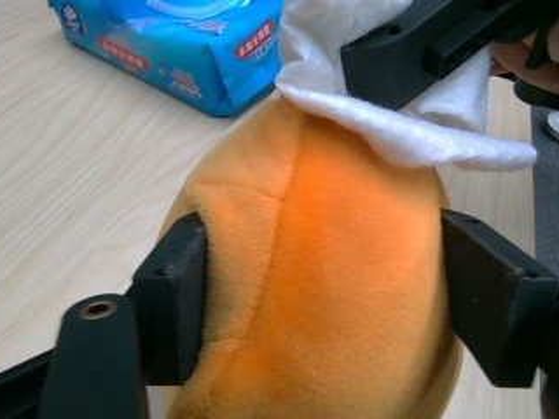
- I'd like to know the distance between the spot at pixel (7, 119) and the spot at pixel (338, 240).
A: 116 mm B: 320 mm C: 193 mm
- B
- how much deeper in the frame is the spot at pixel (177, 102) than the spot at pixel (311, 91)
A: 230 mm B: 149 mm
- A
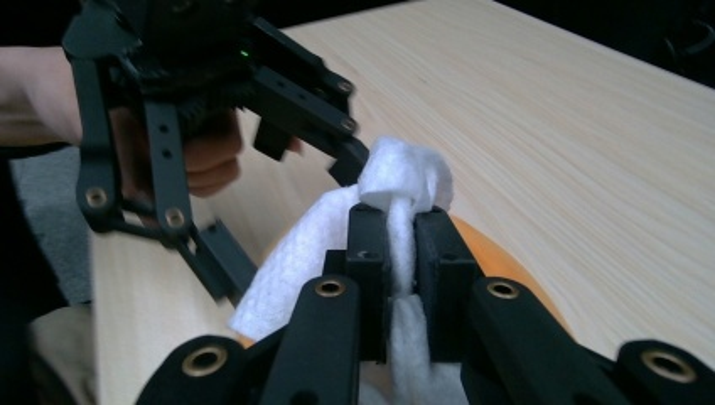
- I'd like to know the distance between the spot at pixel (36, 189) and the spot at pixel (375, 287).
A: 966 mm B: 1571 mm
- B
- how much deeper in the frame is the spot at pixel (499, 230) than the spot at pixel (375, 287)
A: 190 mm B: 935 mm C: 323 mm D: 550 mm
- A
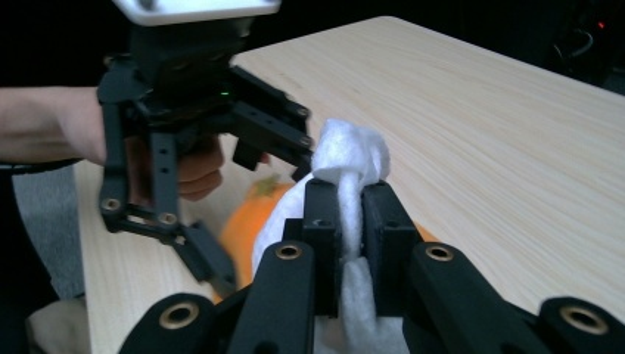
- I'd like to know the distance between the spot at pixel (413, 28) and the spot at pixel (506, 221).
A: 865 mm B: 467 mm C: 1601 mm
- B
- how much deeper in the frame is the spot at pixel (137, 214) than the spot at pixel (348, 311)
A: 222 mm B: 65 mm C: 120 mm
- B
